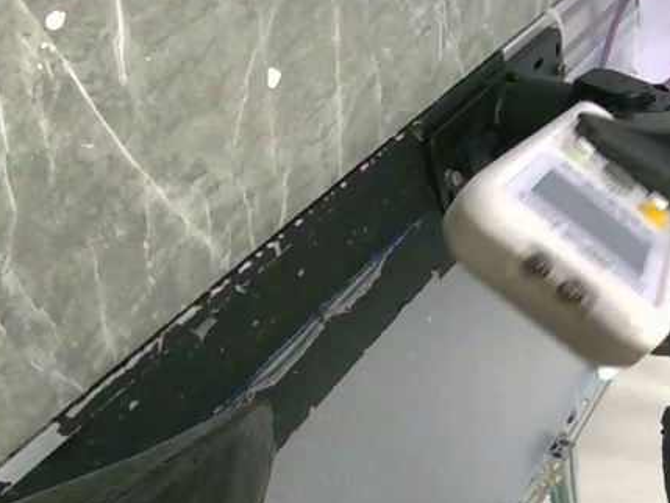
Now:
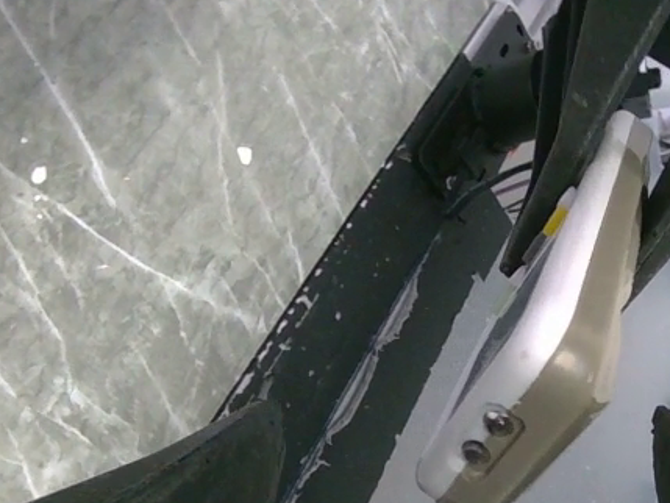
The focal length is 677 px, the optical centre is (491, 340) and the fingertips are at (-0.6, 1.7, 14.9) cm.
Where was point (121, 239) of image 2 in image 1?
[117, 122]
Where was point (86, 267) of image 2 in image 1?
[70, 141]
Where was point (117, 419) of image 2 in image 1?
[45, 317]
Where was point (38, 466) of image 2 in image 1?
out of view
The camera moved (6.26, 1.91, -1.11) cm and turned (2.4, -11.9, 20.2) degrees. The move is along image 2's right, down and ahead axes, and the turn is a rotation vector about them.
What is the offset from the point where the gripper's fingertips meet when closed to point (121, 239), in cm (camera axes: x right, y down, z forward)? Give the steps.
Match in image 1: (117, 122)
Lens distortion: small
Corrected for the turn = (117, 122) rotated by (-2.4, 11.9, -20.2) degrees = (243, 276)
Shift in x = 243 - 121 = 122 px
Pixels from centre = 243 - 491 = -248 px
Depth = (focal length × move right - pixels from centre × move ahead) / shift = (677 × 6.26 - (-248) × (-1.11)) / 122 = (4238.02 - 275.28) / 122 = 3962.74 / 122 = 32.5 cm
Right of the camera ≈ -18.0 cm
Down from the camera ≈ -4.9 cm
Offset = (right, down, depth) - fingertips = (-18.0, -4.9, 32.5) - (-0.6, 1.7, 14.9) = (-17.4, -6.6, 17.6) cm
Is that point where the fingertips would close? no
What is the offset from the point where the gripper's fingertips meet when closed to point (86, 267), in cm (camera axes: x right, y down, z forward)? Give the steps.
Match in image 1: (70, 141)
Lens distortion: small
Corrected for the turn = (70, 141) rotated by (-2.4, 11.9, -20.2) degrees = (213, 307)
Shift in x = 213 - 86 = 127 px
Pixels from centre = 213 - 491 = -278 px
Depth = (focal length × move right - pixels from centre × move ahead) / shift = (677 × 6.26 - (-278) × (-1.11)) / 127 = (4238.02 - 308.58) / 127 = 3929.44 / 127 = 30.9 cm
Right of the camera ≈ -18.7 cm
Down from the camera ≈ -3.3 cm
Offset = (right, down, depth) - fingertips = (-18.7, -3.3, 30.9) - (-0.6, 1.7, 14.9) = (-18.1, -5.0, 16.0) cm
Is that point where the fingertips would close? no
